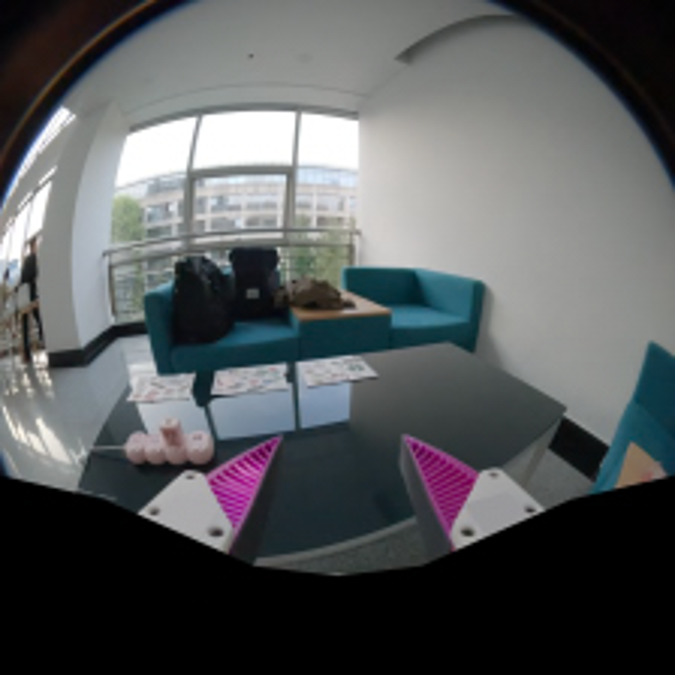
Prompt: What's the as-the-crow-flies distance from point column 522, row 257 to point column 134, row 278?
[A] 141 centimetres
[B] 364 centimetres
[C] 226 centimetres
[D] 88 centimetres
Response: [B] 364 centimetres

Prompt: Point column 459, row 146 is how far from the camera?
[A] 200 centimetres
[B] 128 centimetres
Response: [B] 128 centimetres

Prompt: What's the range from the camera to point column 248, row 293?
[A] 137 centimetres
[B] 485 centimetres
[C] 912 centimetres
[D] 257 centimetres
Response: [A] 137 centimetres

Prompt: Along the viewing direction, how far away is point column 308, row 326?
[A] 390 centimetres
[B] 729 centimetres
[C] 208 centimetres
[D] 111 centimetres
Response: [D] 111 centimetres

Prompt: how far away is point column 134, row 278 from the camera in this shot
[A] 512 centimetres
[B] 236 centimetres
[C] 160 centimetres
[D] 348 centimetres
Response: [B] 236 centimetres

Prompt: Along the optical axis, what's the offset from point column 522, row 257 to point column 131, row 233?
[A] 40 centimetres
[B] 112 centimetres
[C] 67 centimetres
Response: [B] 112 centimetres

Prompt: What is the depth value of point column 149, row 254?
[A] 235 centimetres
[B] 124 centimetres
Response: [A] 235 centimetres

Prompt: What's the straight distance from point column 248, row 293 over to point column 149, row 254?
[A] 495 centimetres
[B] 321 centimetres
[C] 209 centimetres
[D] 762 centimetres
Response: [C] 209 centimetres

